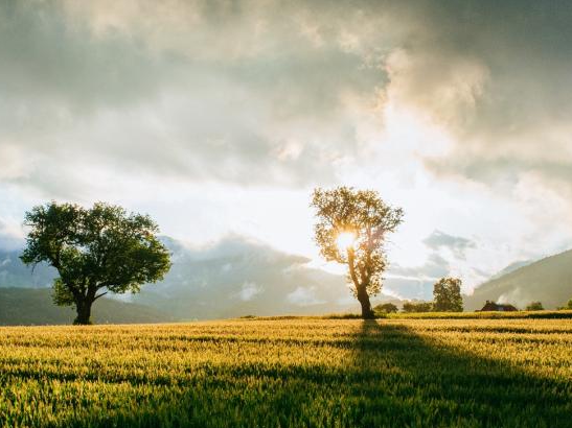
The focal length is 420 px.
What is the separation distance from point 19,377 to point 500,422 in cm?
720

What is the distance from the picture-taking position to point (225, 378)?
6.87 m

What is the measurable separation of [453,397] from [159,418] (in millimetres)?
4240

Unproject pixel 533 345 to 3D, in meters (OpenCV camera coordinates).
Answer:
(7.98, 4.35, 14.28)

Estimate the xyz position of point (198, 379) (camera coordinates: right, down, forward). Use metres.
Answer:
(-1.49, 2.81, 6.71)

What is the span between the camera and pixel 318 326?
27.7 m

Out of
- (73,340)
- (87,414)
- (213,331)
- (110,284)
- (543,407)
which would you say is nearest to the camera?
(87,414)

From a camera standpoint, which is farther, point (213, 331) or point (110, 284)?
point (110, 284)

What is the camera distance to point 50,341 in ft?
42.2

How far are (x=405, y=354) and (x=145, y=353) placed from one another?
7.00 metres

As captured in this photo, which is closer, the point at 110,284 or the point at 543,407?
the point at 543,407

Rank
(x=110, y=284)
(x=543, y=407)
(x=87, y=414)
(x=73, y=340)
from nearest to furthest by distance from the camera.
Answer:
1. (x=87, y=414)
2. (x=543, y=407)
3. (x=73, y=340)
4. (x=110, y=284)

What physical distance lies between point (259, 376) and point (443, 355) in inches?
246

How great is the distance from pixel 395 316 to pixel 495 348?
156 ft

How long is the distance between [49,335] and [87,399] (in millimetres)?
12592

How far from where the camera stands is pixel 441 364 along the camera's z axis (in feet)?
31.5

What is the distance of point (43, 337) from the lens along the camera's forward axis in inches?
566

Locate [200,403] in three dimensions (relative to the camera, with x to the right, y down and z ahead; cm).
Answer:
(-106, 236, 491)

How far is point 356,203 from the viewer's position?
55.3 metres

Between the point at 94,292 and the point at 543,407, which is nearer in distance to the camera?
the point at 543,407

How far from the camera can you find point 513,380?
300 inches

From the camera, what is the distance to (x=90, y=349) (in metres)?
11.1

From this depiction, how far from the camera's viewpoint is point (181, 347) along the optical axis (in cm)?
1200
